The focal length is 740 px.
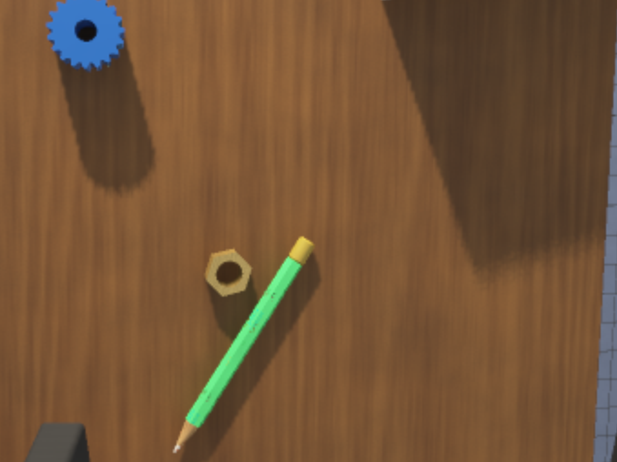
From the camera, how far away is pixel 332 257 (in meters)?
0.377

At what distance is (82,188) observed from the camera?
344 mm

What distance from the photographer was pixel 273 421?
38.2 centimetres

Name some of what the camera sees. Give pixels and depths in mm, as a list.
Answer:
- gear (80, 19): 311 mm
- pencil (244, 339): 364 mm
- nut (237, 281): 361 mm

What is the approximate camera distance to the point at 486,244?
1.304 ft

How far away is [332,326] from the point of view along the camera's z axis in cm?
38.3
